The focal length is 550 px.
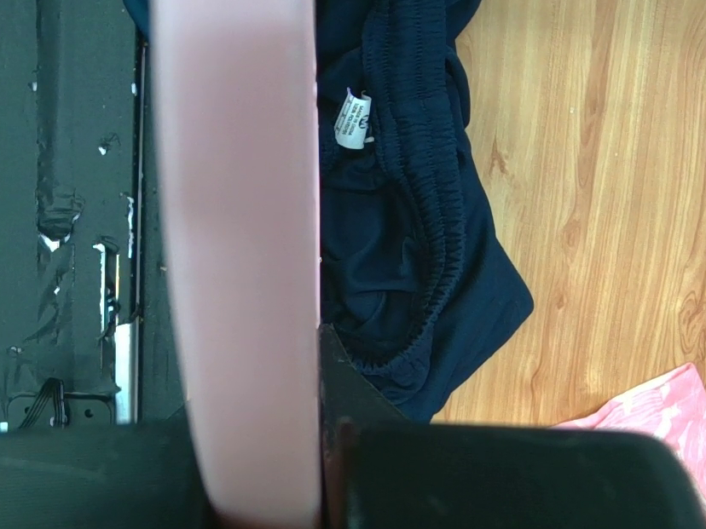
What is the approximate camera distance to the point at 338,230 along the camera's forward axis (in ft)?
1.107

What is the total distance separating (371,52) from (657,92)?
0.213 metres

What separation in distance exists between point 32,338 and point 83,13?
213 millimetres

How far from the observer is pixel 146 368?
1.220ft

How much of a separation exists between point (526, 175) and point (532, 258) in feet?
0.190

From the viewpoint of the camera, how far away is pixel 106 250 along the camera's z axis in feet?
1.154

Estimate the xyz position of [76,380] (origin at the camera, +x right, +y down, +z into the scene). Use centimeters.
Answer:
(-18.9, 7.9, 35.7)

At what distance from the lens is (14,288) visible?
1.121 ft

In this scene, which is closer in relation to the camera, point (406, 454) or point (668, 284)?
point (406, 454)

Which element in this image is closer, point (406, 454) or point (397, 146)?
point (406, 454)

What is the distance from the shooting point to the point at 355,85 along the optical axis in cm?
31.4

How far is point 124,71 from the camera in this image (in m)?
0.339

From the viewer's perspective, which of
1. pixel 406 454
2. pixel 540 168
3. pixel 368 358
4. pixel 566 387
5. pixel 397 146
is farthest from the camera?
pixel 566 387

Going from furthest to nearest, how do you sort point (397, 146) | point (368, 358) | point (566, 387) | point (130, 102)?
point (566, 387), point (130, 102), point (397, 146), point (368, 358)

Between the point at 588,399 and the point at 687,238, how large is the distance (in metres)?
0.134

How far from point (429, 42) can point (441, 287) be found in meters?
0.133

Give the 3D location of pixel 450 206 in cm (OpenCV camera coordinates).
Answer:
(5.2, -3.1, 30.4)

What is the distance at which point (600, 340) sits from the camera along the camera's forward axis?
413 mm

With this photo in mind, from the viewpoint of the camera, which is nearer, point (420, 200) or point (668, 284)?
point (420, 200)

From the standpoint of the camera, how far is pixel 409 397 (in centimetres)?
32.1

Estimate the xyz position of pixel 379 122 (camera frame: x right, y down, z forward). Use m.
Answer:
(0.015, -0.082, 0.321)

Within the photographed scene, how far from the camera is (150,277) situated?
0.365 m

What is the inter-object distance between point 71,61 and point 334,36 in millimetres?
167
